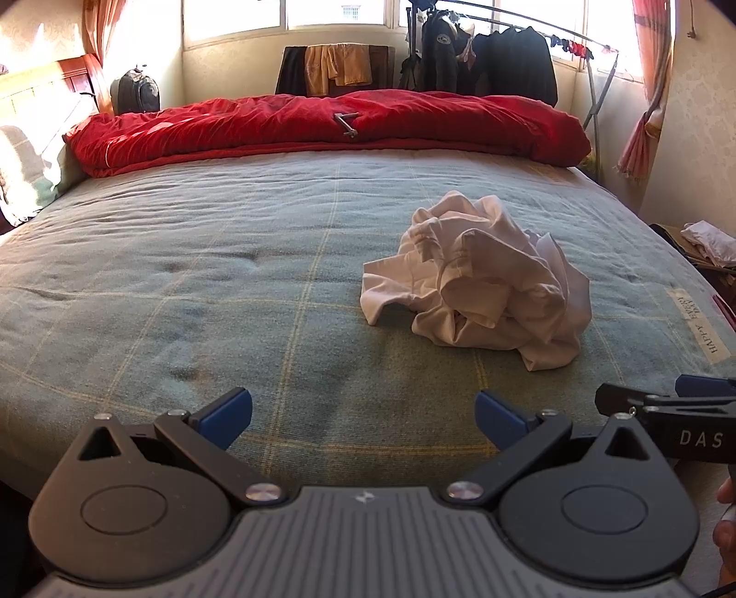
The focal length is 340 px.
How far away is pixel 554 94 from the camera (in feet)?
4.59

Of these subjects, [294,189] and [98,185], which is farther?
[98,185]

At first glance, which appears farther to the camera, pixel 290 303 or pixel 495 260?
pixel 290 303

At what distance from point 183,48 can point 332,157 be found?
2361mm

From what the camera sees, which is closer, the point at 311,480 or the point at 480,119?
the point at 311,480

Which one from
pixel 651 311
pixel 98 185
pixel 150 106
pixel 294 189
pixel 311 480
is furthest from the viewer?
pixel 150 106

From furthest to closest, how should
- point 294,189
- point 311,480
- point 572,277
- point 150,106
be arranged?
1. point 150,106
2. point 294,189
3. point 572,277
4. point 311,480

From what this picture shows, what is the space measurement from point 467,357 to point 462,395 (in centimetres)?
4.1

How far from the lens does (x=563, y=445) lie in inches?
3.06

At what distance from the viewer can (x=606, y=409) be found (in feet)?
0.51

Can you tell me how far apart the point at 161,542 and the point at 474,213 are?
0.34m

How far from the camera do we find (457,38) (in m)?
1.31

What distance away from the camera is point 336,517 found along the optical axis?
53 millimetres

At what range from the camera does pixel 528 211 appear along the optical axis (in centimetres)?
55.1

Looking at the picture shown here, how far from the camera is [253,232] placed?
1.504 feet

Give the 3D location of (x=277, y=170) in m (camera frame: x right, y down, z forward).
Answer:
(-0.194, -0.316, 0.710)

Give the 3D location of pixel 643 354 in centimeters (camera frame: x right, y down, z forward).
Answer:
(31.3, 4.9, 28.7)

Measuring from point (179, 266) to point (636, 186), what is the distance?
239.1cm

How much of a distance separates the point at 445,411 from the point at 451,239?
0.442 ft

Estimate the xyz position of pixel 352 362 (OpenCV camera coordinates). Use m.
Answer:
(-0.009, 0.043, 0.280)

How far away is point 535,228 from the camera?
48.9 centimetres

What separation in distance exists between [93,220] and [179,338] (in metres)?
0.52

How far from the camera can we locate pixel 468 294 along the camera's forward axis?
264mm
